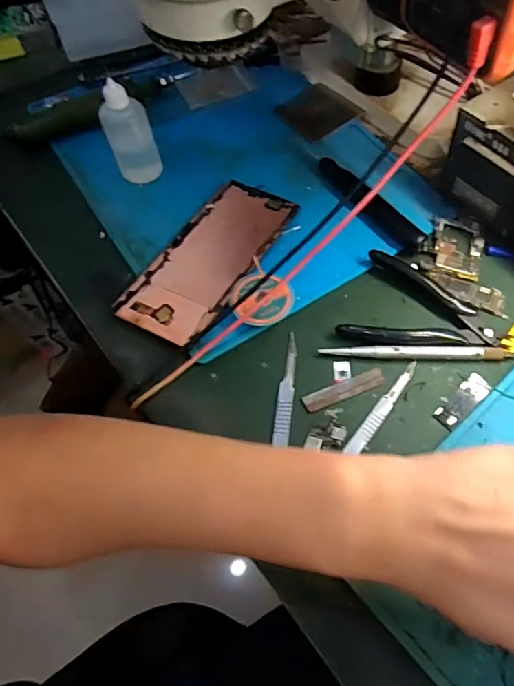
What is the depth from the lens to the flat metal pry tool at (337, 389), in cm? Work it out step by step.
Edges: (303, 407), (382, 374)
Actual size across the line of sight ≈ 5.7 cm
Apparent size = √((382 - 303)² + (407 - 374)²) = 86 px
Focal length ≈ 500 px
Distance = focal length · actual size / apparent size = 500 · 5.7 / 86 = 33.1 cm
